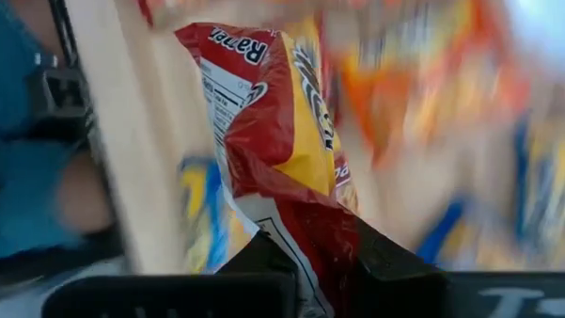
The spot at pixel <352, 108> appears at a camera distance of 30.7 cm.
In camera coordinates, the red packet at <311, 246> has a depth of 7.4 cm.
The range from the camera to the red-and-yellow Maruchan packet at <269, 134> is 8.6 cm.
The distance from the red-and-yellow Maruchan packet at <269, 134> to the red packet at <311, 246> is 3.2 cm.
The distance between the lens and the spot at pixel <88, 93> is 36.1 cm.
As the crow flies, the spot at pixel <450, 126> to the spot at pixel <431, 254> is 12.2 cm.
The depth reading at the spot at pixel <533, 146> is 27.9 cm.
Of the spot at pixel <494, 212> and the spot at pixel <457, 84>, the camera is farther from the spot at pixel <494, 212>.
